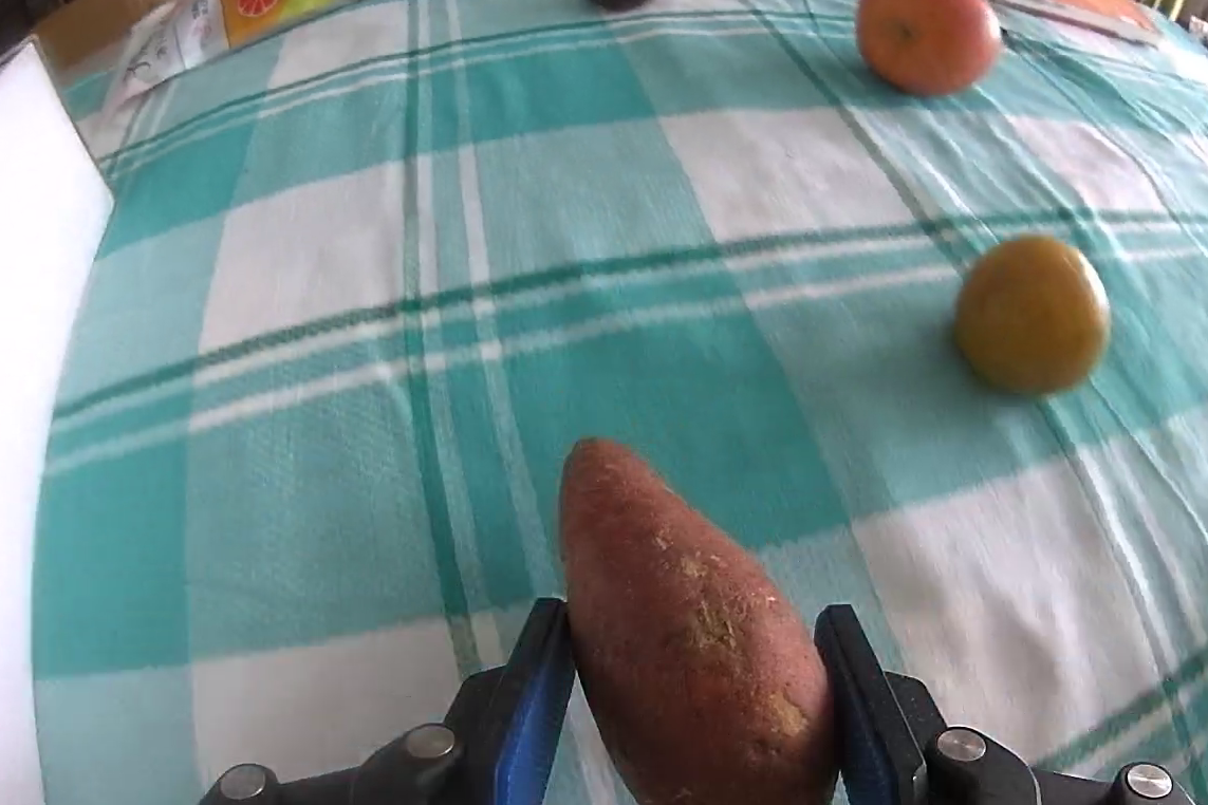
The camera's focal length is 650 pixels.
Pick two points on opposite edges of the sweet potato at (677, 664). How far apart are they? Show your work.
True span ≈ 3.6 cm
Endpoints: (589, 702), (797, 613)
Span in pixels = sqrt((797 - 589)^2 + (702 - 613)^2) = 226 px
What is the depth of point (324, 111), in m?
0.230
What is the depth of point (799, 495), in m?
0.164
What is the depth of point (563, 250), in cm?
19.6
